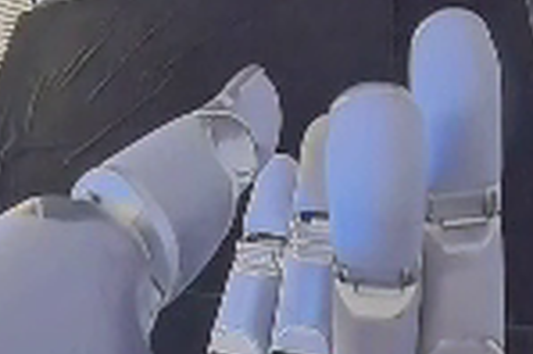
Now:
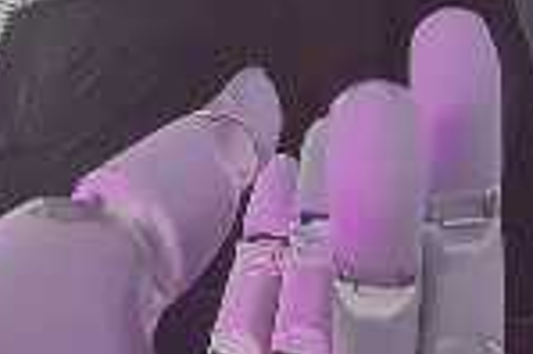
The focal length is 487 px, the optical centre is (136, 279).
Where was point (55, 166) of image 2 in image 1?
[63, 168]
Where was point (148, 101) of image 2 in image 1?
[158, 105]
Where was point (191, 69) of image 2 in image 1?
[201, 73]
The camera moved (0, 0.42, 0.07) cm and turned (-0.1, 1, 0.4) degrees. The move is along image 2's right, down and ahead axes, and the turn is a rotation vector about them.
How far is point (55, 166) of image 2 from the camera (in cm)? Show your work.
In image 1: (63, 168)
Lens distortion: too large to triangulate
Depth ≈ 120.8 cm
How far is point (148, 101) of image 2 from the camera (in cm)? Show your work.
In image 1: (158, 105)
Lens distortion: too large to triangulate
Depth ≈ 118.5 cm
